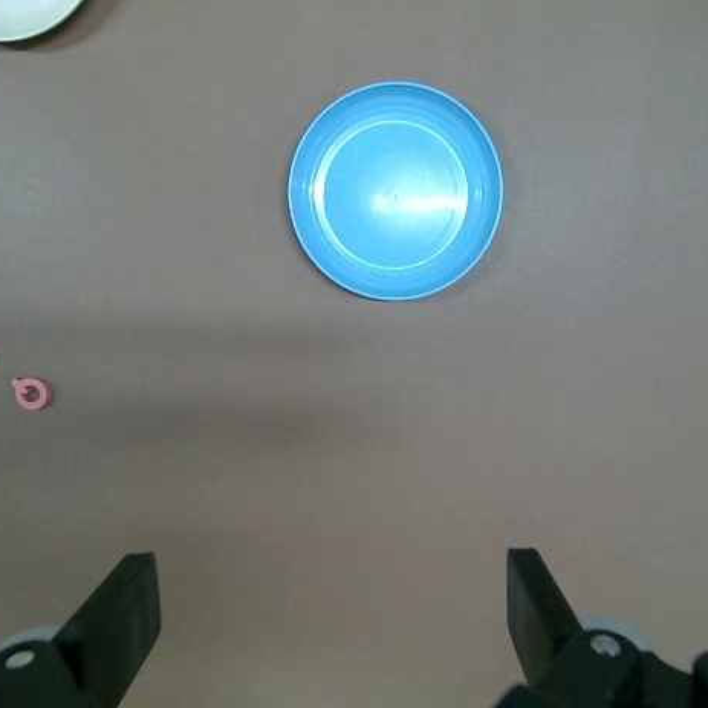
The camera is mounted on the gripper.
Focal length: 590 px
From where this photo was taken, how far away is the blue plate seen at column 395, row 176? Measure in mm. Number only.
559
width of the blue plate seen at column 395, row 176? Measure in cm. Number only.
19.7
